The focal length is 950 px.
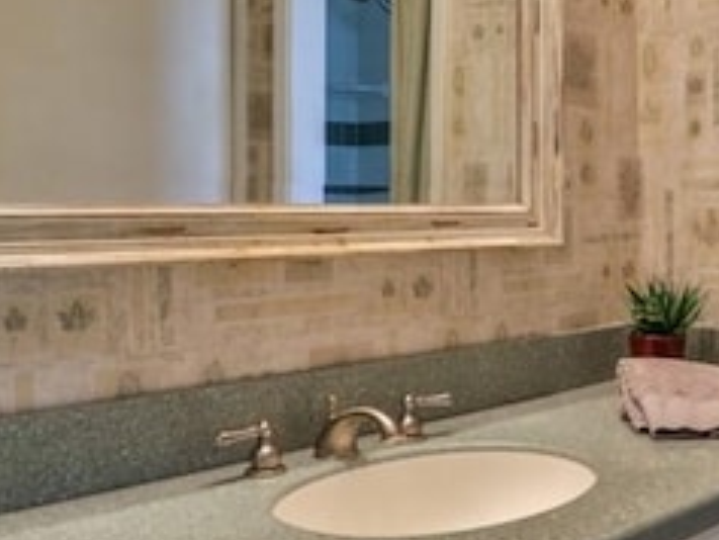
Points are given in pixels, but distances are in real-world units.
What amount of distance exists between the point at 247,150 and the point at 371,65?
0.82 ft

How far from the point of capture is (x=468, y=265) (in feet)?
5.25

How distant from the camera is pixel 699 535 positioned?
108 cm

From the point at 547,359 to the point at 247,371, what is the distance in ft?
1.89

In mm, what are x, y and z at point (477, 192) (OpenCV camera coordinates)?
(207, -133, 1632)

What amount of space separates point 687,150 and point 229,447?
3.42ft

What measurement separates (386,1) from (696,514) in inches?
35.4

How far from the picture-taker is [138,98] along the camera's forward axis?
1.28 metres

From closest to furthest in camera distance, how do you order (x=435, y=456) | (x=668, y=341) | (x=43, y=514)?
(x=43, y=514) → (x=435, y=456) → (x=668, y=341)

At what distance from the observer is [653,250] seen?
1849mm

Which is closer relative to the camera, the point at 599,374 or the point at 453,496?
the point at 453,496

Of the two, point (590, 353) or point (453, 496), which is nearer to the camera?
point (453, 496)

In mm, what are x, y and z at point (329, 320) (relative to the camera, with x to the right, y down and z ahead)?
(-33, 72, 1430)

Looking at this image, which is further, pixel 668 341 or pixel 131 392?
pixel 668 341

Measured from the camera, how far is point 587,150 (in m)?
1.77

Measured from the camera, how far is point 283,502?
1.19 meters

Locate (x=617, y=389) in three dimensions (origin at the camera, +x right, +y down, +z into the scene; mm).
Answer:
(470, 221, 1685)

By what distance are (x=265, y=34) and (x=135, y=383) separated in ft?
1.62

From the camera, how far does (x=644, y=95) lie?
6.09ft

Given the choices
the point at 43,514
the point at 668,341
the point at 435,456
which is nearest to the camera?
the point at 43,514

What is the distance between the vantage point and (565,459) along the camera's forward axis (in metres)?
1.29

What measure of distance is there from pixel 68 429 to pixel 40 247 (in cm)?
21

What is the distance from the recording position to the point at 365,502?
51.0 inches
